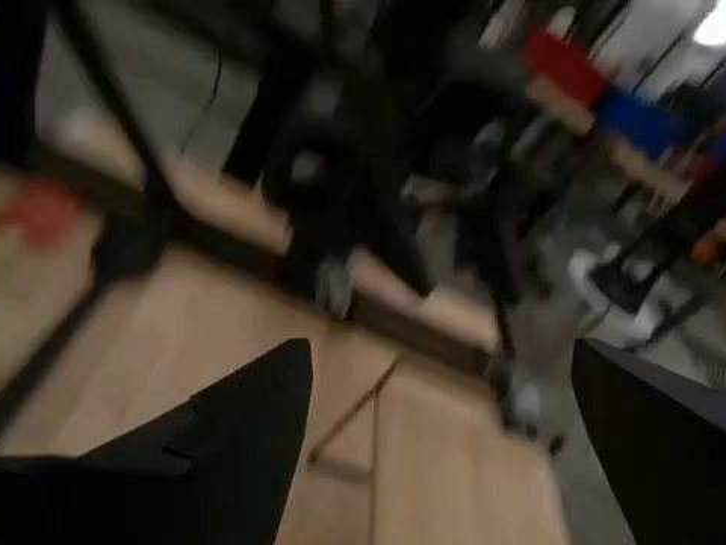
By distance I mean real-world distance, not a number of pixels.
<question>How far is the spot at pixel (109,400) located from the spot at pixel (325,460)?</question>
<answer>~22.2 centimetres</answer>
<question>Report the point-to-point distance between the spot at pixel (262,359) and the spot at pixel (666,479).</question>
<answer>~7.1 centimetres</answer>
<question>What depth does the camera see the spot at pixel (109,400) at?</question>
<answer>~46.6 centimetres</answer>
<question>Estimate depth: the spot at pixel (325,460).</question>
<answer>~53.4 centimetres</answer>
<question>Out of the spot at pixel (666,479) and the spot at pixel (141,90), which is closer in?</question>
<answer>the spot at pixel (666,479)</answer>
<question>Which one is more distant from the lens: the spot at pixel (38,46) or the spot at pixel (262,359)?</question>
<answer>the spot at pixel (38,46)</answer>
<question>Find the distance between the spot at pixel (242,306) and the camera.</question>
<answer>~63.0 centimetres</answer>
